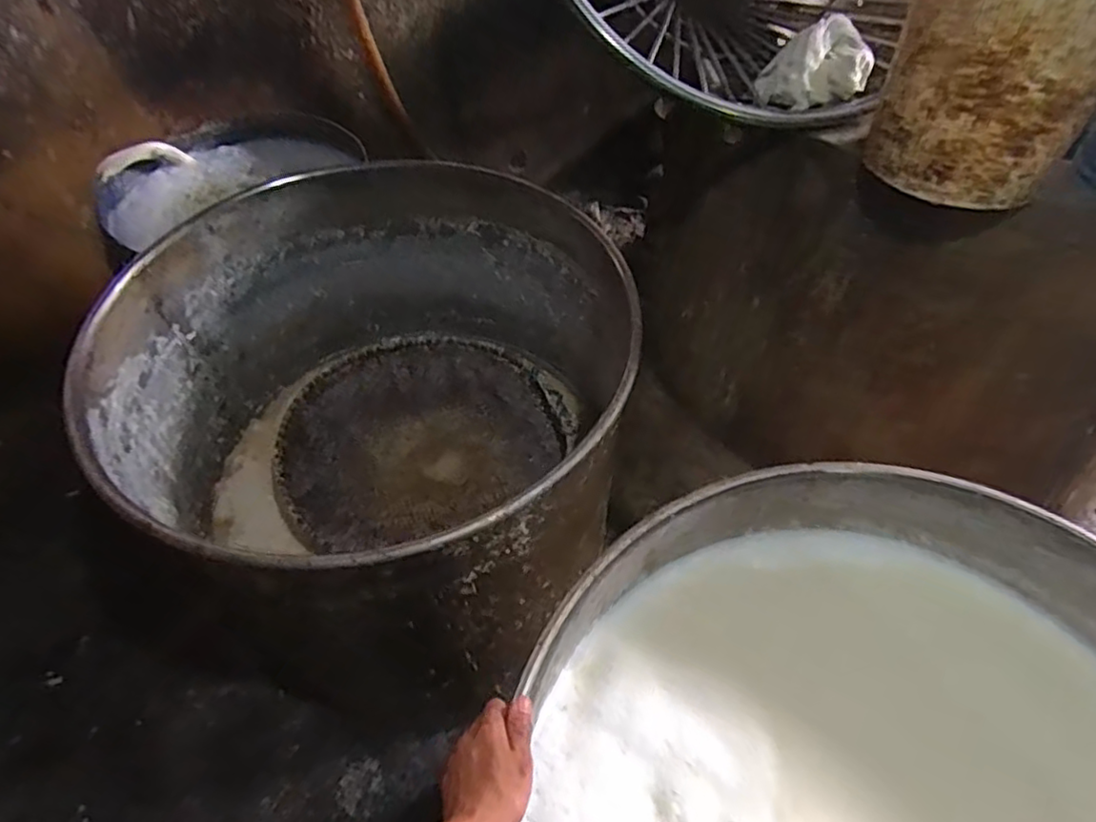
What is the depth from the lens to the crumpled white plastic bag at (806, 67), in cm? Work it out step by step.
Edge pixels: (758, 104), (864, 41)
Real span parallel to the image plane ≈ 21.8 cm
Span in pixels = √((864 - 758)² + (104 - 41)²) = 123 px
Focal length ≈ 650 px
Distance from the camera = focal length × real span / span in pixels = 650 × 21.8 / 123 = 115.2 cm
